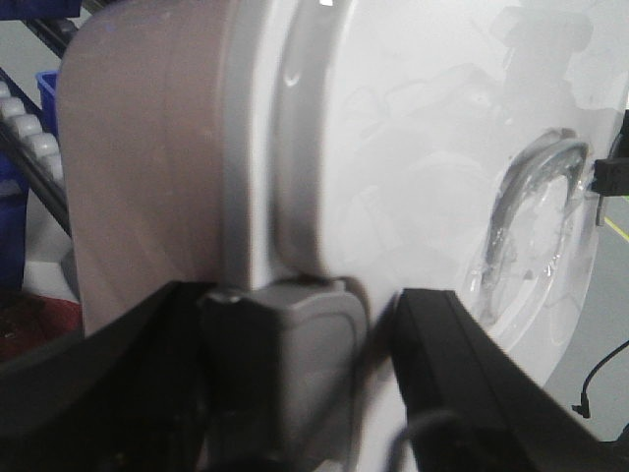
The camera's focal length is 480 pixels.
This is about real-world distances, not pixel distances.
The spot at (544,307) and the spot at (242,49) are 22.2 centimetres apart.
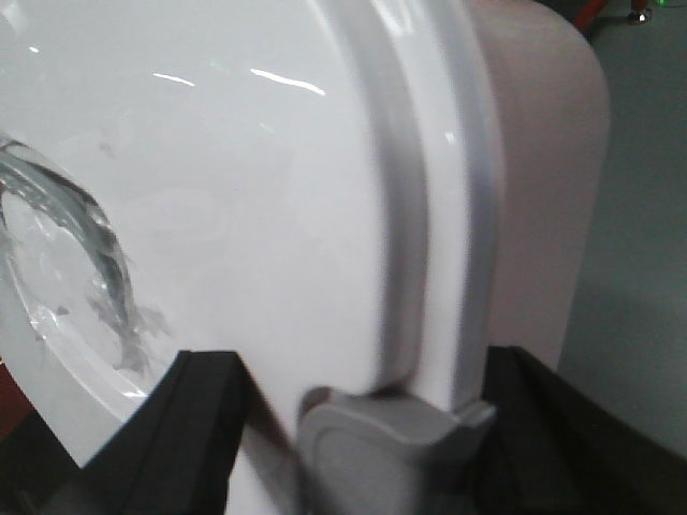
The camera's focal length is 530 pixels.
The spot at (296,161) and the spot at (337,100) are 1.3 centimetres apart.
